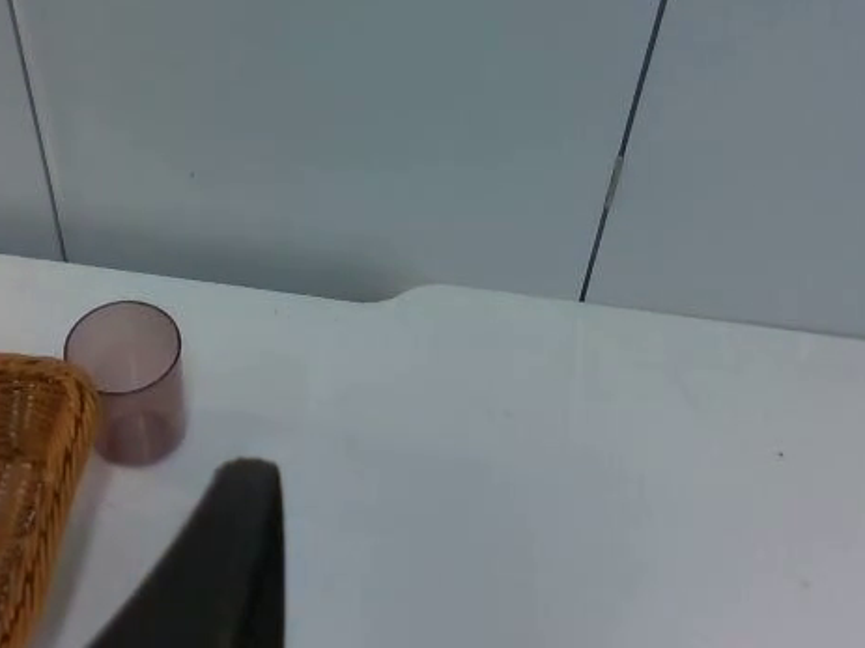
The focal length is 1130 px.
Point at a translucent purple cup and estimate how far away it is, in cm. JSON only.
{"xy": [124, 344], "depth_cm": 70.3}
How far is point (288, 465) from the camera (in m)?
0.731
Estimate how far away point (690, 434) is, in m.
0.766
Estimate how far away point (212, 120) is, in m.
0.777
